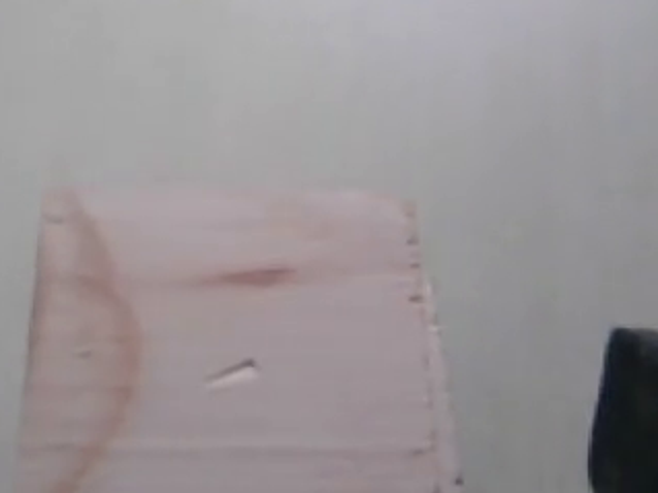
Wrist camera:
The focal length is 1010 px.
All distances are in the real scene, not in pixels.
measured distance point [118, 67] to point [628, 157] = 164mm.
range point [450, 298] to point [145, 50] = 126mm.
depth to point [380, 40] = 339mm.
